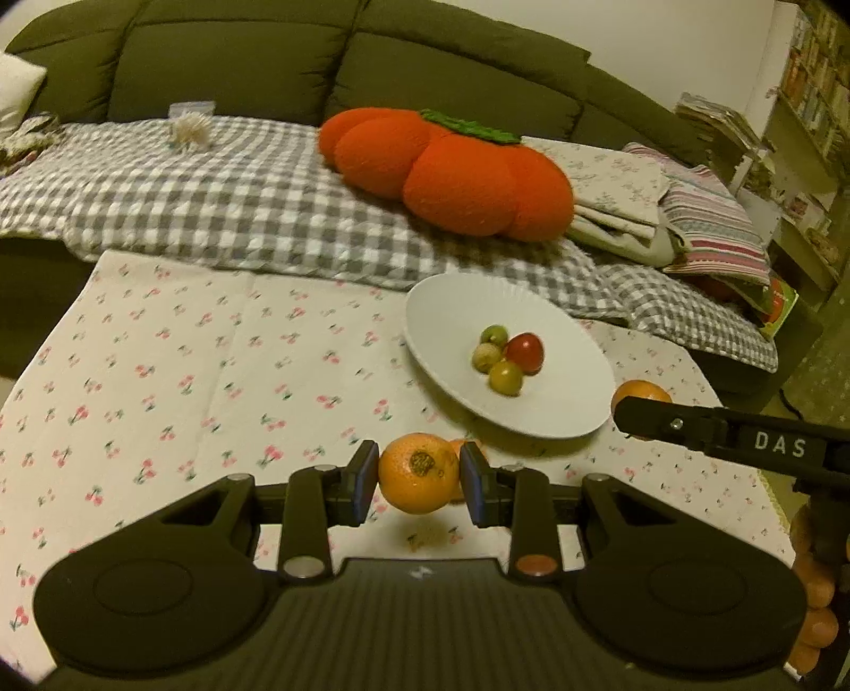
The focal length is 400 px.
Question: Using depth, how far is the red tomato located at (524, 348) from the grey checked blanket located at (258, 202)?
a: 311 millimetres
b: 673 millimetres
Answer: a

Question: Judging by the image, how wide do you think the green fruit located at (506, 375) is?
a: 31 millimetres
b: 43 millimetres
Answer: a

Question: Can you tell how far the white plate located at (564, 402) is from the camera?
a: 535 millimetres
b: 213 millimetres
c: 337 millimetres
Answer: c

